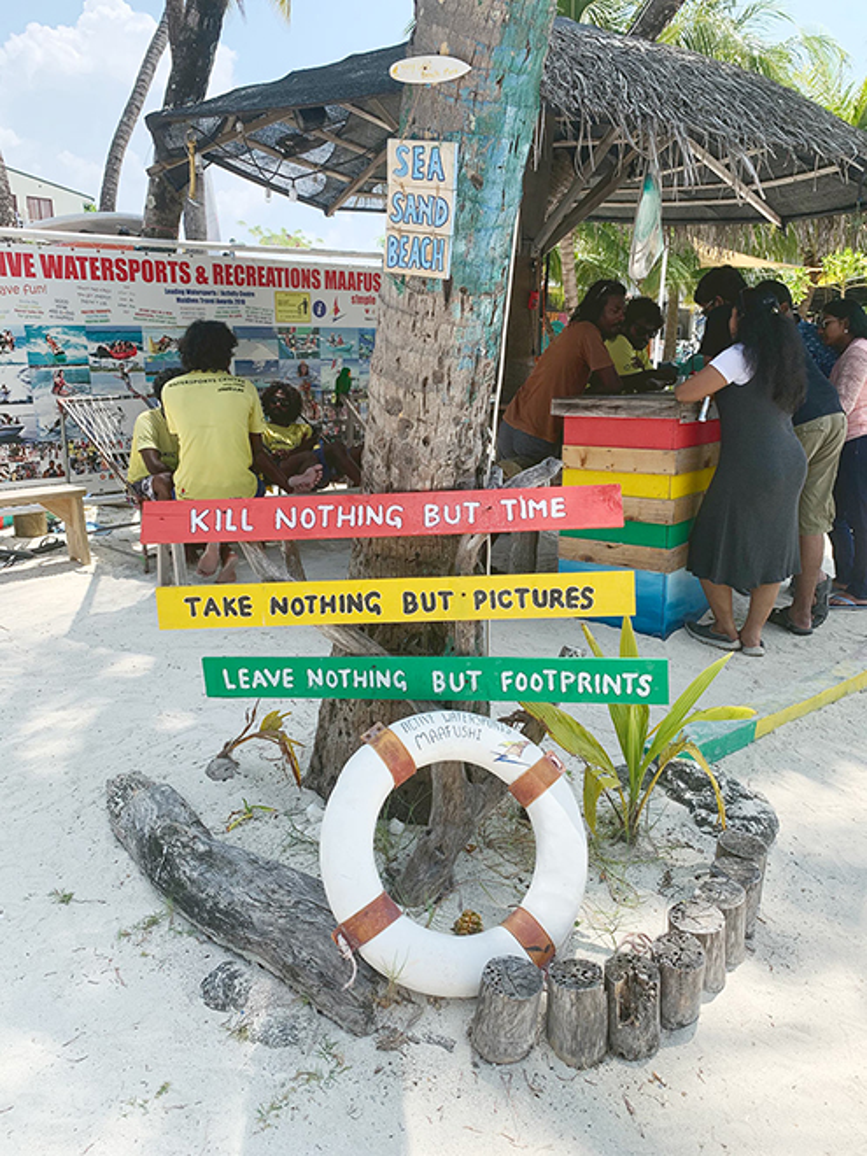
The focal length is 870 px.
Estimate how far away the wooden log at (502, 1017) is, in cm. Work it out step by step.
Opposite edges: (515, 956), (498, 1065)
Real size: about 23.8 cm
Size in pixels = sqrt((515 - 498)^2 + (1065 - 956)^2) = 110 px
Distance from the camera = focal length * real size / size in pixels = 870 * 23.8 / 110 = 188.2 cm
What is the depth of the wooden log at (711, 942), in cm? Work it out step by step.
Opposite edges: (673, 904), (723, 989)
Real size: about 23.7 cm
Size in pixels = sqrt((723 - 673)^2 + (989 - 904)^2) = 99 px
Distance from the camera = focal length * real size / size in pixels = 870 * 23.7 / 99 = 208.3 cm
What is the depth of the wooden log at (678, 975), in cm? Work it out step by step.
Opposite edges: (675, 931), (687, 1027)
Real size: about 22.0 cm
Size in pixels = sqrt((687 - 675)^2 + (1027 - 931)^2) = 97 px
Distance from the camera = focal length * real size / size in pixels = 870 * 22.0 / 97 = 197.3 cm
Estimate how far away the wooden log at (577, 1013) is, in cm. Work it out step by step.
Opposite edges: (577, 958), (577, 1069)
Real size: about 24.2 cm
Size in pixels = 1069 - 958 = 111 px
Distance from the camera = focal length * real size / size in pixels = 870 * 24.2 / 111 = 189.7 cm
